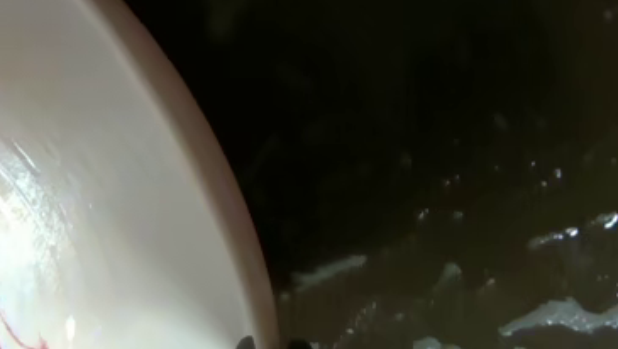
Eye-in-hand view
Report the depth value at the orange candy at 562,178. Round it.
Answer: I don't see the orange candy anywhere in the frame.
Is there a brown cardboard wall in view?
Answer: no
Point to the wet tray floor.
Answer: 549,116
